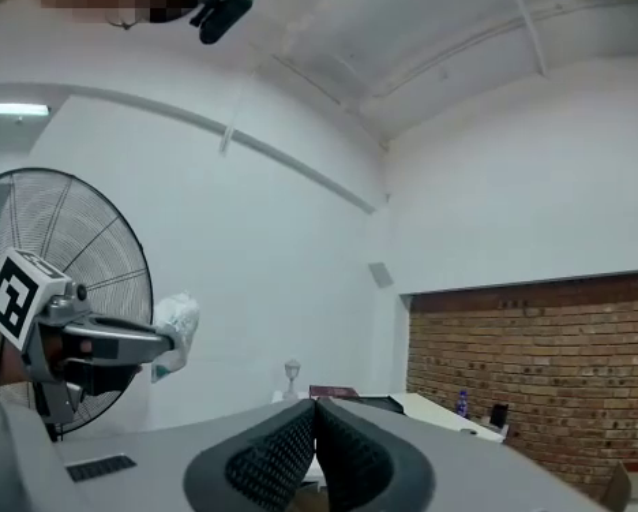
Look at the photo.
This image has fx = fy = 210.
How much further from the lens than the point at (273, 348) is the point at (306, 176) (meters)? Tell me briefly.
Roughly 0.52 m farther from the camera.
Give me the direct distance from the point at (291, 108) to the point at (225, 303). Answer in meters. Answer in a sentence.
My estimate is 1.71 m.
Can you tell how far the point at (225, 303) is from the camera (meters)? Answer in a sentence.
I'd estimate 1.05 m.
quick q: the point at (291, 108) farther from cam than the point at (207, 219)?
Yes
